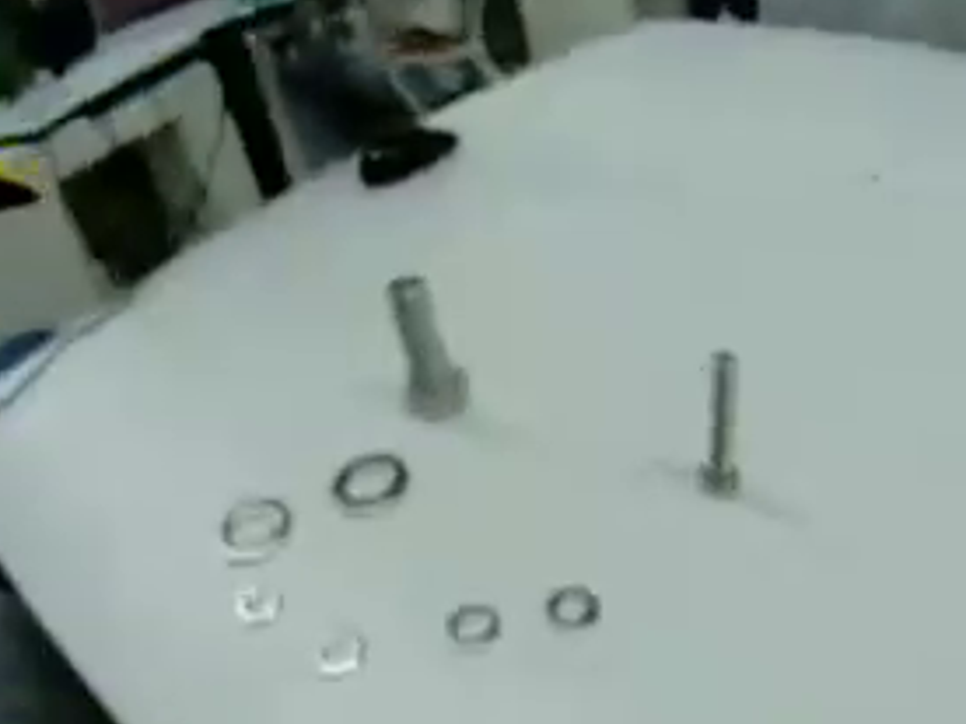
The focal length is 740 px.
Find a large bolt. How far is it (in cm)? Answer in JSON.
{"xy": [421, 344], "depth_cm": 33.6}
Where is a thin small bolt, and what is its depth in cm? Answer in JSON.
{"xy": [719, 431], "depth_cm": 26.3}
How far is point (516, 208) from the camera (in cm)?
53.1
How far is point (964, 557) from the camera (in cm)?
20.6
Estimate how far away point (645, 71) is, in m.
0.786
